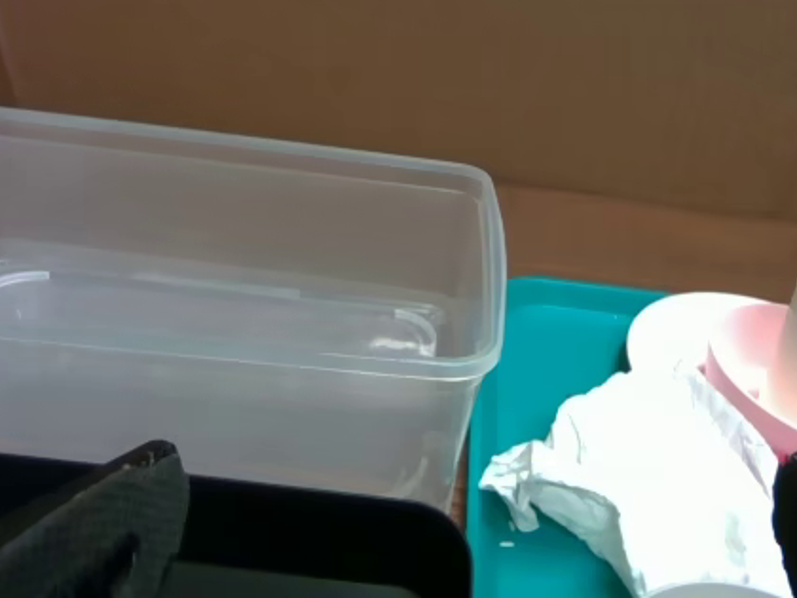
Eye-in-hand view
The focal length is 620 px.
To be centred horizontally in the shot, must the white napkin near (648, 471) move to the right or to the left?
Left.
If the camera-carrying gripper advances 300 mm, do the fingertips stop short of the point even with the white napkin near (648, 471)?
No.
